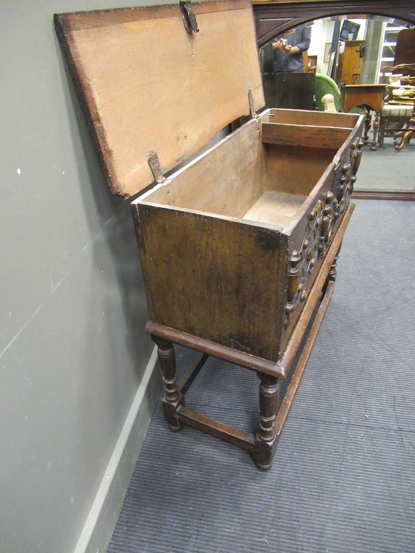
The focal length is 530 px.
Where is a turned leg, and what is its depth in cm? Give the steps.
Position in the image: (168, 382)
Edge pixels: (162, 338), (175, 431)
Span in pixels = √((175 - 162)² + (431 - 338)²) = 94 px
Physical span ≈ 32.9 cm
Depth = focal length × physical span / span in pixels = 530 × 32.9 / 94 = 185.5 cm
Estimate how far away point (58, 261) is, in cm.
137.4
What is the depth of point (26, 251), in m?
1.26
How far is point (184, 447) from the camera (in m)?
1.95
